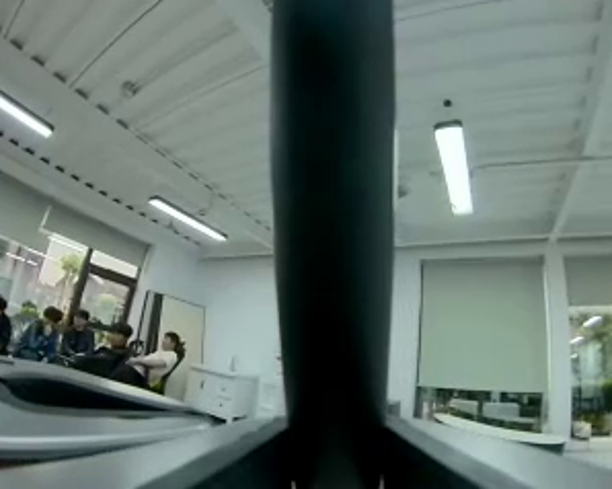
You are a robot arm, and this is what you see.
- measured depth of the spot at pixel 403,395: 3.30 metres
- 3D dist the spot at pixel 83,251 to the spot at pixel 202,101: 3.28 metres
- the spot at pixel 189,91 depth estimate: 2.22 metres
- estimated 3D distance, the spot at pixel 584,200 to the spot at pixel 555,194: 0.36 metres
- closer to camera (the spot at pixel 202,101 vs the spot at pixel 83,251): the spot at pixel 202,101
